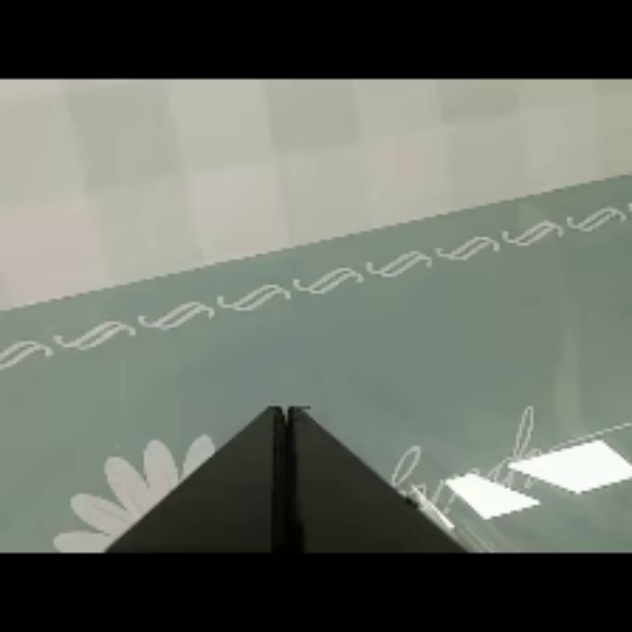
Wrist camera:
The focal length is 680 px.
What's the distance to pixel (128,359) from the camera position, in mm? 289 millimetres.
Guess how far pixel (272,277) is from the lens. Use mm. 297 millimetres.
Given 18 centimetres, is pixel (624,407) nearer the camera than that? No.
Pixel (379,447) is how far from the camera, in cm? 32.8 centimetres.
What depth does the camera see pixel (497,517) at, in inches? 13.9 inches.
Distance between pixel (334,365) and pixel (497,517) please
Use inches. 5.0 inches.
